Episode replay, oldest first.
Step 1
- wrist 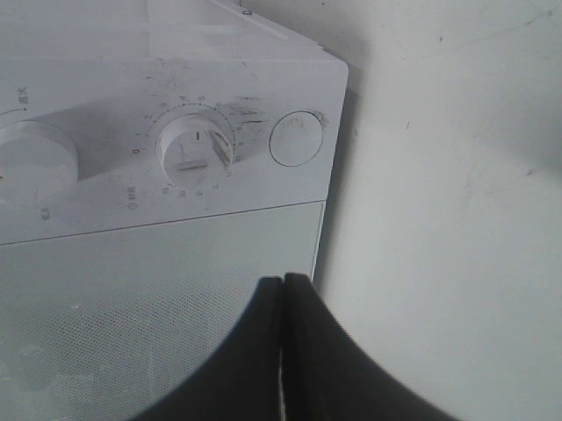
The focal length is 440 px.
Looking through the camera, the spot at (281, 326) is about 3.8 in away.
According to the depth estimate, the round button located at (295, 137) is 10.1 in from the camera.
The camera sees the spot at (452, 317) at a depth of 8.8 in.
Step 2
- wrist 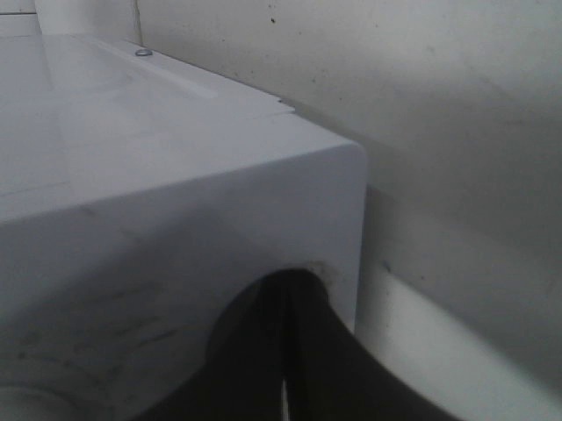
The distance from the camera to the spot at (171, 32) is 9.8 in.
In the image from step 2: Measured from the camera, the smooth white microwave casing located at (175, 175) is 3.2 in away.
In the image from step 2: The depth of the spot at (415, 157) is 4.5 in.
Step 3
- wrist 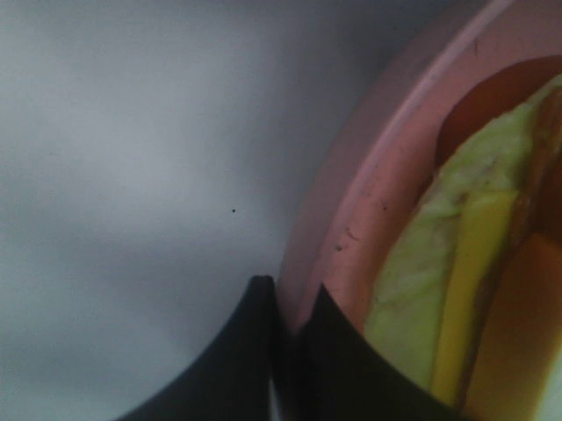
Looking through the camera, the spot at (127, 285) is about 8.4 in away.
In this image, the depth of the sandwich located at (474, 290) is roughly 4.4 in.
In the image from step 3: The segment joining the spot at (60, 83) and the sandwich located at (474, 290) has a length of 6.6 in.
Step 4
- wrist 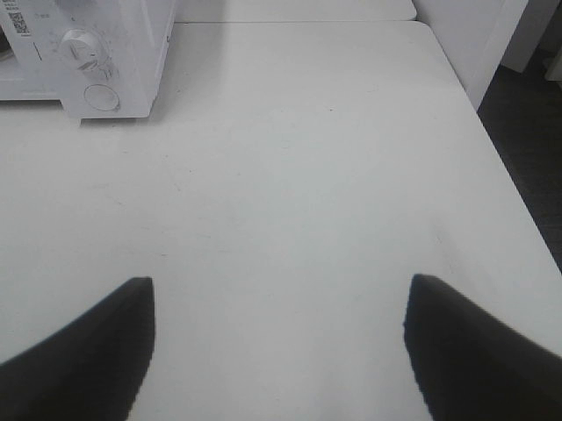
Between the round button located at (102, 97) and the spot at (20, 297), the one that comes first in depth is the spot at (20, 297).
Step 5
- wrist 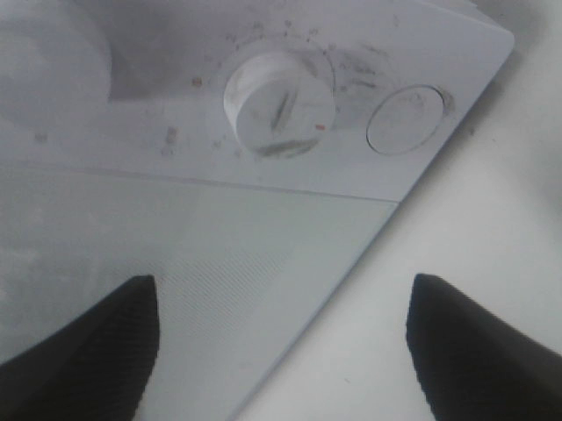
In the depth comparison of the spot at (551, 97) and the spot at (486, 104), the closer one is the spot at (551, 97).
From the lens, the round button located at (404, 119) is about 7.3 in away.
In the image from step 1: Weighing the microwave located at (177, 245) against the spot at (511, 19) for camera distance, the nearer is the spot at (511, 19).
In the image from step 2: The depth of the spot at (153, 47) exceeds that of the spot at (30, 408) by 8.0 in.
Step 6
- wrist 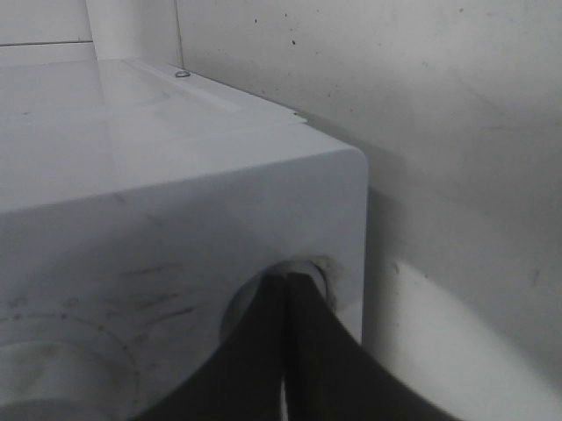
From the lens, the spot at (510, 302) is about 4.2 in away.
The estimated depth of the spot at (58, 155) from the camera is 4.3 in.
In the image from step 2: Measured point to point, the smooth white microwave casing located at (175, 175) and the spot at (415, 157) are 2.5 in apart.
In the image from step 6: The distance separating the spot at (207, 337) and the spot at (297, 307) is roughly 1.1 in.
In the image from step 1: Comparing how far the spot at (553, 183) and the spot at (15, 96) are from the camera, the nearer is the spot at (553, 183).
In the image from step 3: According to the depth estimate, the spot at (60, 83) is 7.0 in from the camera.
